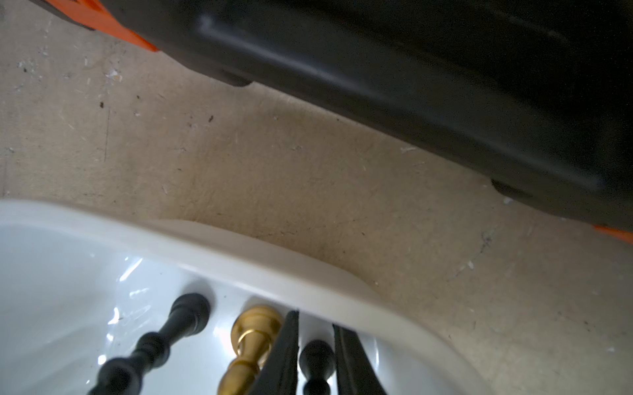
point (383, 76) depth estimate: 6.1 centimetres
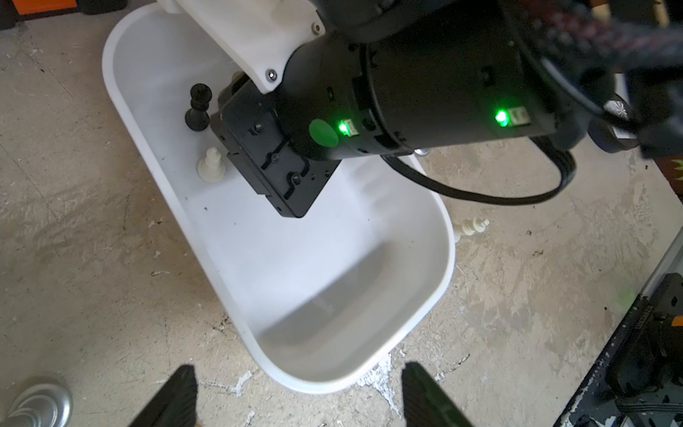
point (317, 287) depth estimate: 26.1 centimetres
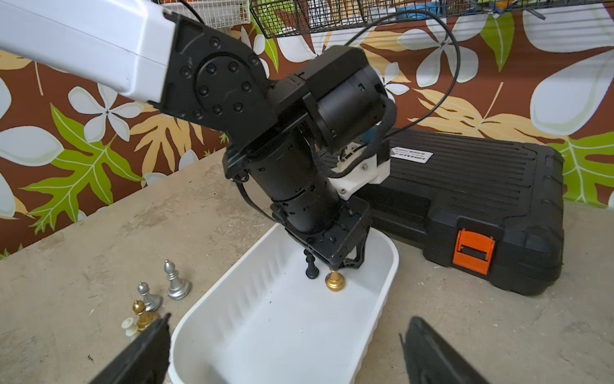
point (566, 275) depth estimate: 36.4 centimetres
